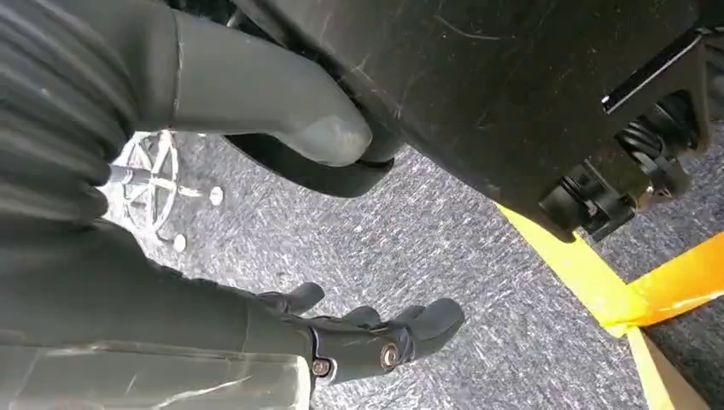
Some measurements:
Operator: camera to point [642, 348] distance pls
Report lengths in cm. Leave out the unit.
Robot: 22.8
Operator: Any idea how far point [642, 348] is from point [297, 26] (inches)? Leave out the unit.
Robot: 10.6
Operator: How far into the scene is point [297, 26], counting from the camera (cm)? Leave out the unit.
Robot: 10.5
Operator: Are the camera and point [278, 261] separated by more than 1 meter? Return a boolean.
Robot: false
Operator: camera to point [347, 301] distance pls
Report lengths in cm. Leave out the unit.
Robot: 43.7
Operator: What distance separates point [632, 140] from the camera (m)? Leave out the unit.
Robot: 0.145
